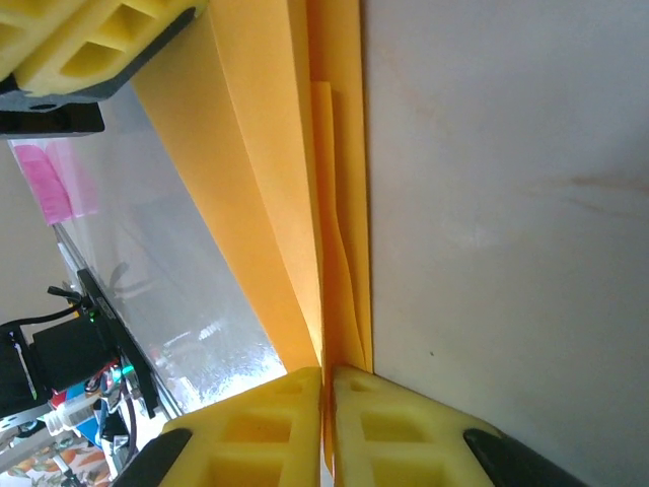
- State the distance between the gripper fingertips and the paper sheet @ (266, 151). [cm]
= 5.6
